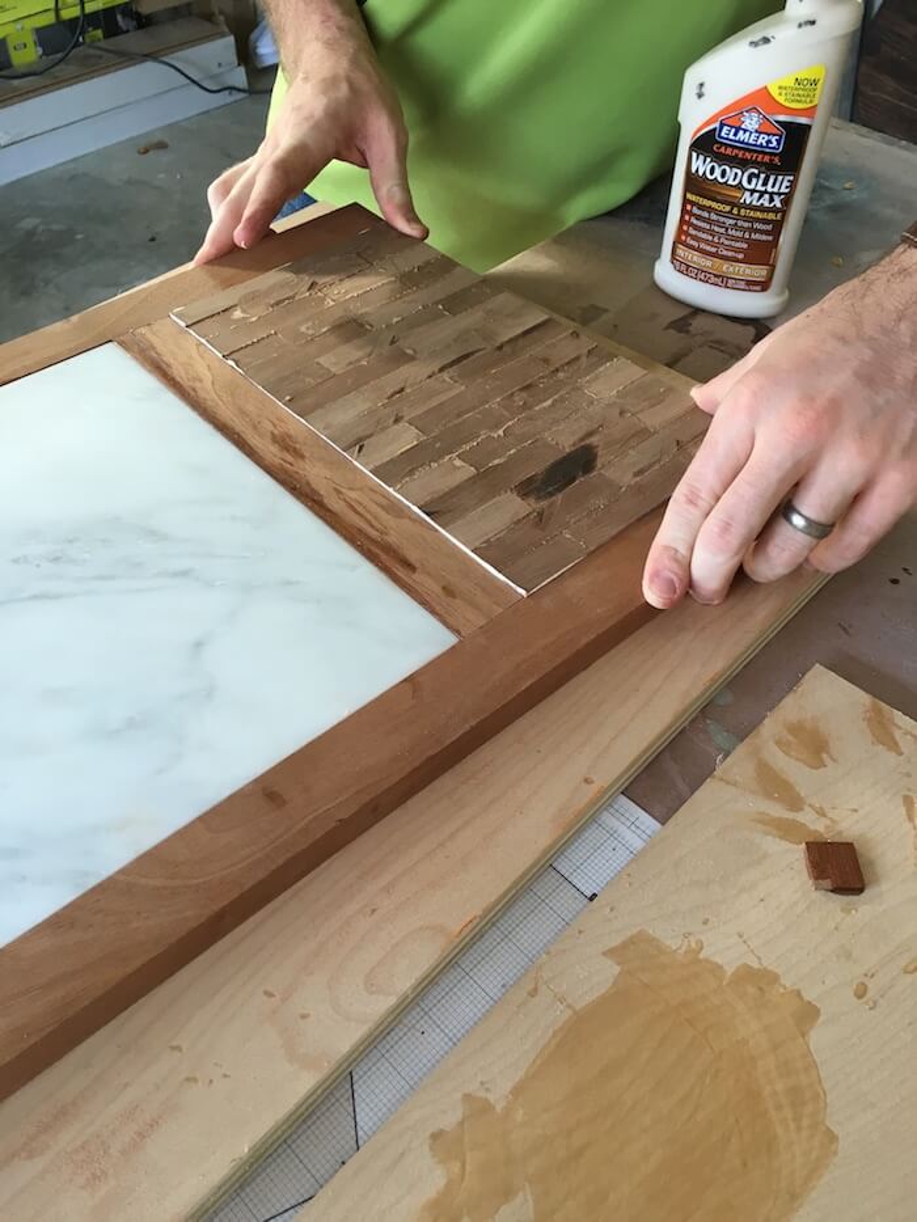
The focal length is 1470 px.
**Question:** Compute the depth of the spot at pixel (161, 518) in camera coordinates. (Unit: cm) Format: JSON
**Answer:** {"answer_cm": 66.6}

**Question:** For this image, determine the depth of the bottle label seen at (746, 182). (Unit: cm) Format: JSON
**Answer:** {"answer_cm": 77.0}

**Question:** Say the depth of the spot at pixel (696, 199). (Unit: cm) Format: JSON
**Answer:** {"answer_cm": 79.3}

**Question:** Does the camera see the spot at pixel (727, 922) at a greater distance than the spot at pixel (379, 105)? Format: JSON
**Answer:** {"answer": false}

**Question:** Estimate the distance that separates the bottle label seen at (746, 182) and the spot at pixel (696, 199). (Unit: cm) Format: JSON
**Answer:** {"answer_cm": 3.2}

**Question:** Please give distance of the spot at pixel (379, 105) from the spot at pixel (727, 922). (Unit: cm) Format: JSON
**Answer:** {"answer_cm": 52.0}

